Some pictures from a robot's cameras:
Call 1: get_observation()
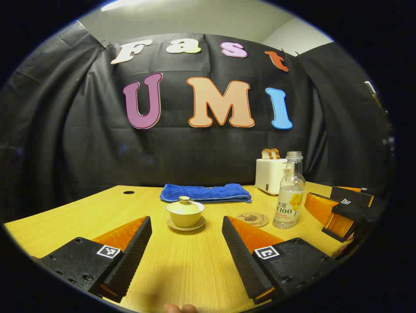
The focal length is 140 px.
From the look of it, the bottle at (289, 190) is 0.243 m from the camera.
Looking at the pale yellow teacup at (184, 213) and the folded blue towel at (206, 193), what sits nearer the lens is the pale yellow teacup.
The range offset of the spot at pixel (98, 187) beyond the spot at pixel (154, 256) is 0.419 m.
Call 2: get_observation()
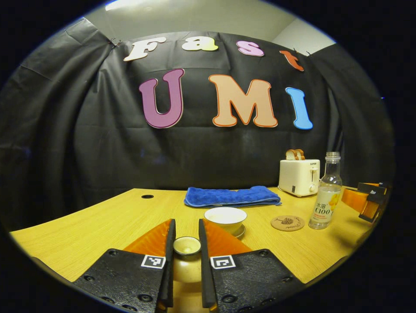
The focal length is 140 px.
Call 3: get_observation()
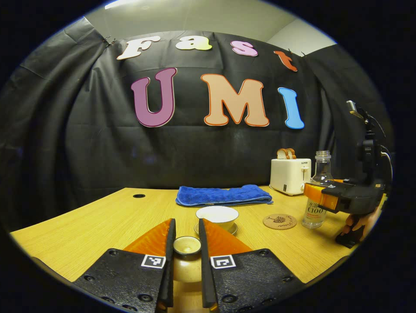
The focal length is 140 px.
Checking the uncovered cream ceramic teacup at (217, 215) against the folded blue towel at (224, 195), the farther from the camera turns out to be the folded blue towel.
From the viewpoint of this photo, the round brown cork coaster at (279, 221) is 0.286 m away.
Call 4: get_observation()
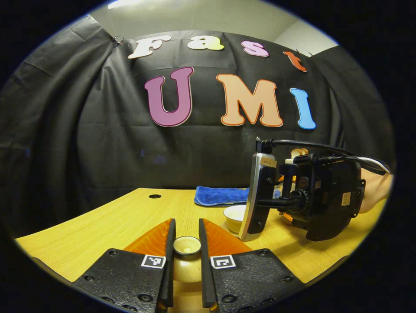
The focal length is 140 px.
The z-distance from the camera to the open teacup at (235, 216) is 0.247 m.
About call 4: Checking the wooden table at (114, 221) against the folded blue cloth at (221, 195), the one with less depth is the wooden table.
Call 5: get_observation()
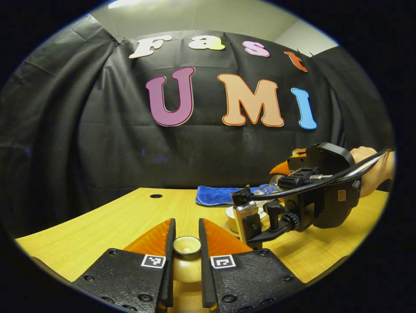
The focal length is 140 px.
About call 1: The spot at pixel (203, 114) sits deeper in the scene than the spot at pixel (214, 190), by 0.102 m.
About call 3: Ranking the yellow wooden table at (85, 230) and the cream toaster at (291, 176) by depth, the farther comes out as the cream toaster.
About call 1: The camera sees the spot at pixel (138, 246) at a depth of 0.083 m.
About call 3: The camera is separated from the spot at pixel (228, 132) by 0.643 m.
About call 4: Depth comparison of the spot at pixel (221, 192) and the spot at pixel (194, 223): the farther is the spot at pixel (221, 192).
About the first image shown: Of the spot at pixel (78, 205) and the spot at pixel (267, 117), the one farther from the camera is the spot at pixel (267, 117).
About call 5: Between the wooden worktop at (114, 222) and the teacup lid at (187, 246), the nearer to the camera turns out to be the teacup lid.
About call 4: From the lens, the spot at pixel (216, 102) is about 0.616 m away.
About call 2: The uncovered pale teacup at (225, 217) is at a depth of 0.256 m.
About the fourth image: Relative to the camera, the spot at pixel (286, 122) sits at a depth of 0.645 m.
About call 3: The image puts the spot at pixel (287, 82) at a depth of 0.671 m.
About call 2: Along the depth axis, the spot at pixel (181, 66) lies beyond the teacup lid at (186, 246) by 0.512 m.
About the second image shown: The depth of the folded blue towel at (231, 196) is 0.446 m.
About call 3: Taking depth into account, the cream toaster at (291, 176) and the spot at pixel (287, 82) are 0.676 m apart.
